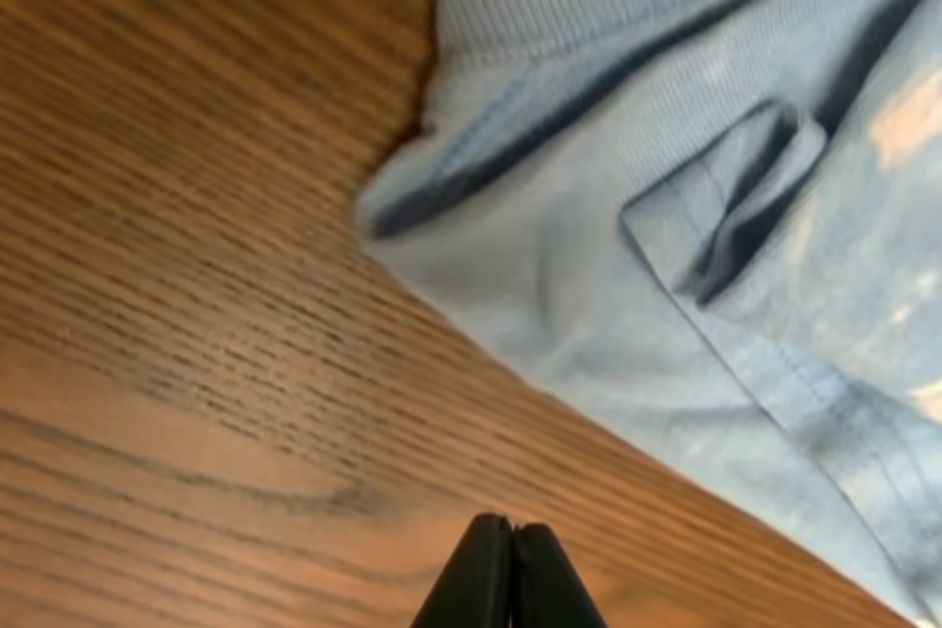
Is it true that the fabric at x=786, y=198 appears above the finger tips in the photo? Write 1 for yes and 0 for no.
1
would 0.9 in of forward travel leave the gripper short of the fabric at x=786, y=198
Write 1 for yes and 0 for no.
1
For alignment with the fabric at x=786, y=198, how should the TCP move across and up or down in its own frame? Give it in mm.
51 to the right; 33 up
